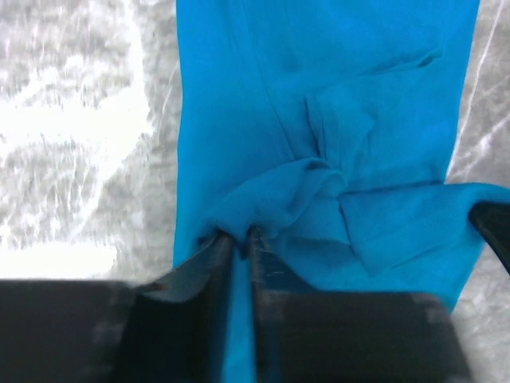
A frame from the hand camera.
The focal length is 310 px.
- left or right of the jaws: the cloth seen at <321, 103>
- The lateral correction needed for the cloth seen at <321, 103> is to the right.
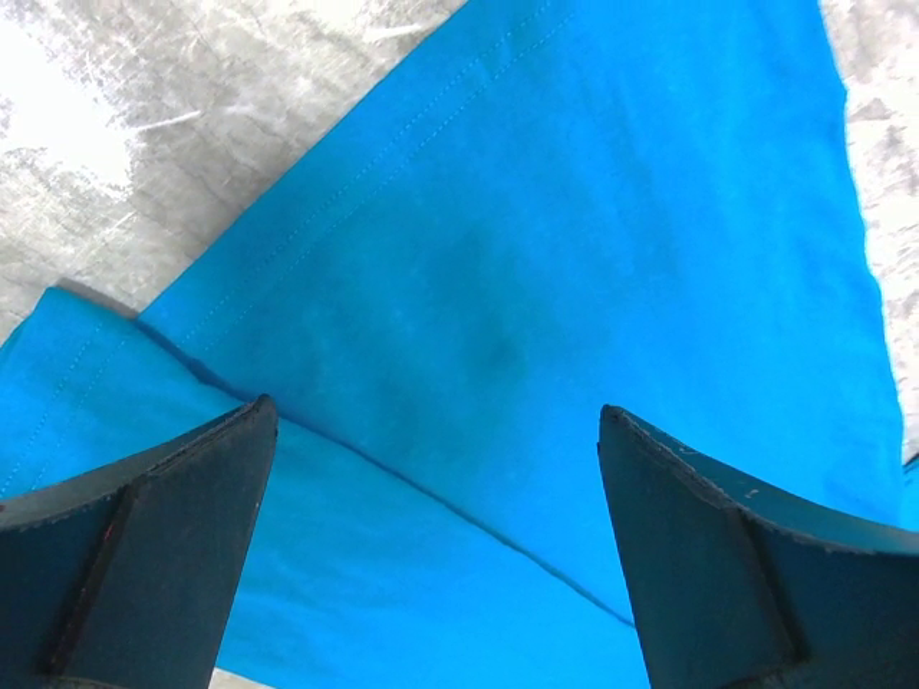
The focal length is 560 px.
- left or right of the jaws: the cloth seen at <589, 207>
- The lateral correction needed for the cloth seen at <589, 207> is to the right.
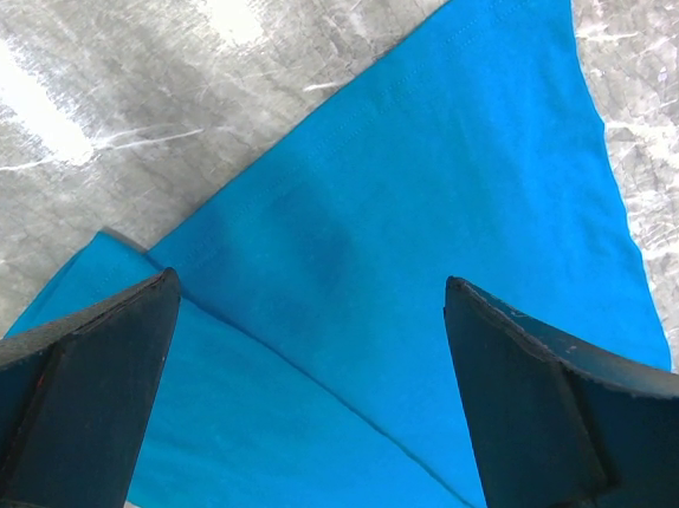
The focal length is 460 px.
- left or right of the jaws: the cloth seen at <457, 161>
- The lateral correction needed for the cloth seen at <457, 161> is to the right.
